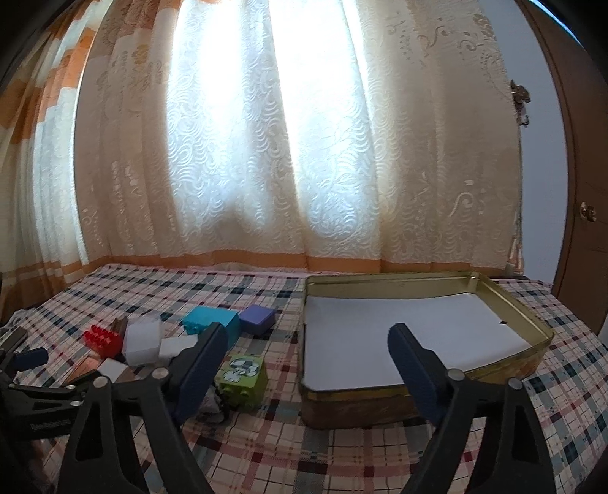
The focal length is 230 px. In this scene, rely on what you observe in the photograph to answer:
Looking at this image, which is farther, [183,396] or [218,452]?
[218,452]

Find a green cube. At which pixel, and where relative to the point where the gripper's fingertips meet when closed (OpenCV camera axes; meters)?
[241, 375], offset (-0.056, 0.059, 0.047)

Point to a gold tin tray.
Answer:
(505, 370)

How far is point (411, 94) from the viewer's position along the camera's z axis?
29.8cm

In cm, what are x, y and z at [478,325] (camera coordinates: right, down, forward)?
(23.2, 8.6, 24.5)

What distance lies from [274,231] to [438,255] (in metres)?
0.322

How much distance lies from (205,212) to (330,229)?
0.860 ft

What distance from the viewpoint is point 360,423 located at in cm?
14.8

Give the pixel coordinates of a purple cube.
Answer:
(258, 319)

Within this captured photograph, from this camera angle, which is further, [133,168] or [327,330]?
[133,168]

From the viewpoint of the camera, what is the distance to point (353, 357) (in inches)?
8.90

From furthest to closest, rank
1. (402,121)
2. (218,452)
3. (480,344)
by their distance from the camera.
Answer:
(402,121) → (480,344) → (218,452)

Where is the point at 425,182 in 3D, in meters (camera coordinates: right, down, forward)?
(0.209, -0.138, 0.356)

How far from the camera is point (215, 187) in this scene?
0.445 meters

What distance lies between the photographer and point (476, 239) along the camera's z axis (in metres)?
0.377

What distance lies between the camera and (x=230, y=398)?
0.545ft

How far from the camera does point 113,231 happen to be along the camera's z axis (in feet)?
1.589

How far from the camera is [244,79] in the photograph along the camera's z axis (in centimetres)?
32.4

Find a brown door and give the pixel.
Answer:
[585, 212]

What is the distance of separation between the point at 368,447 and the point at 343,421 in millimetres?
32

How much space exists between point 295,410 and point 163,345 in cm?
15.9
